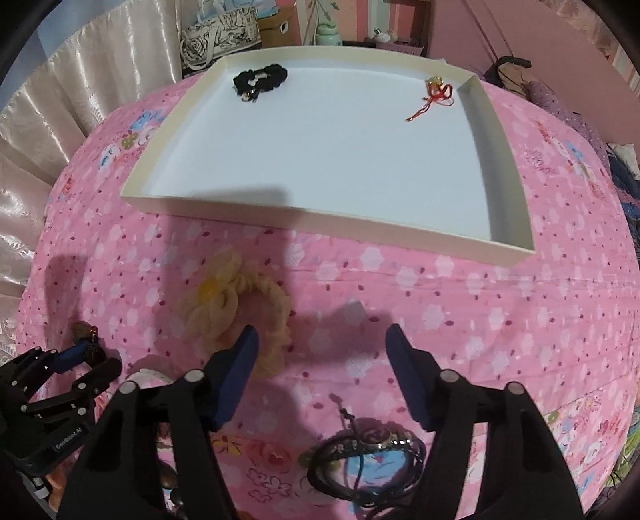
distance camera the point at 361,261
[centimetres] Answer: 16
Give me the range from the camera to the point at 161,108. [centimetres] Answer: 24
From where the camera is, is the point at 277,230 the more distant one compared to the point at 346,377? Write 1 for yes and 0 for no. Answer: 1
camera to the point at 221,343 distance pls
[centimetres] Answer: 14
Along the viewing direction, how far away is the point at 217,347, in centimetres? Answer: 14
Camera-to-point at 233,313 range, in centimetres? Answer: 14
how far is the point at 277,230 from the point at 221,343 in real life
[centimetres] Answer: 9
